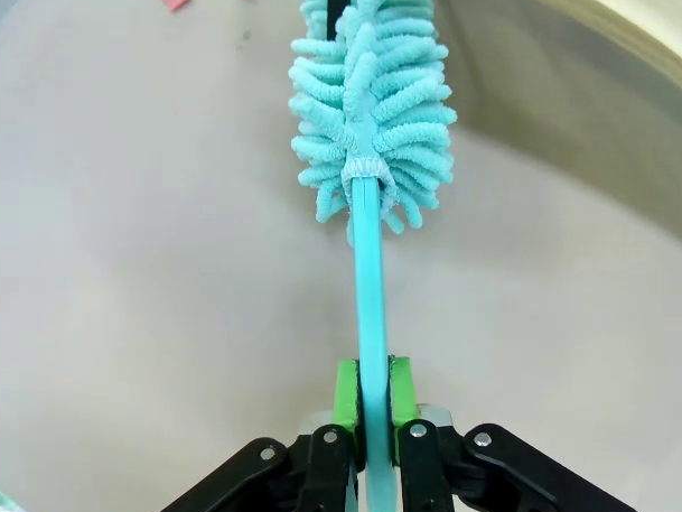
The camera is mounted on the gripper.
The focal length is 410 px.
Operator: How far from the camera would you say the duster at (370, 114) is?
Robot: 0.144 m
Operator: How far from the camera would you say point (34, 176) is?
Robot: 0.251 m
Operator: How far from the camera would you say point (455, 192) is?
Robot: 0.259 m
Operator: How far from the camera would you say point (286, 150) is?
Robot: 0.258 m
Operator: How far from the camera would you say point (146, 26) is?
Robot: 0.269 m
Operator: How far from the camera would you say point (640, 464) is?
Robot: 0.237 m
Operator: I'm wondering how far the duster at (370, 114) is from point (640, 464).
Robot: 0.338 m
Operator: Can you measure point (34, 176) to point (286, 150)?
Robot: 0.205 m
